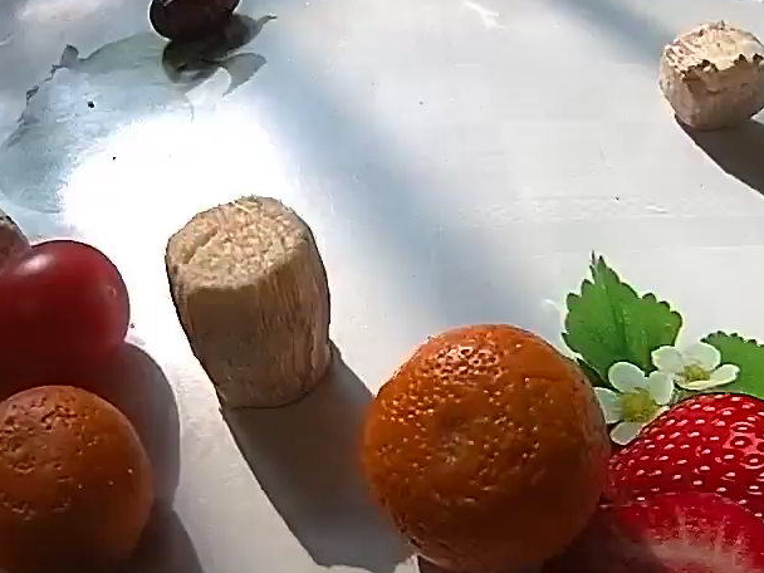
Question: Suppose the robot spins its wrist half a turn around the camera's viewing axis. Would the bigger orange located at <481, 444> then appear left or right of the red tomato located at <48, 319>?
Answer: Left.

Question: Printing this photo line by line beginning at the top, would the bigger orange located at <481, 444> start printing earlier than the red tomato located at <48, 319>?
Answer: No.

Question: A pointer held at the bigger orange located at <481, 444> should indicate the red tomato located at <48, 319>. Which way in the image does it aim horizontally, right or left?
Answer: Left.

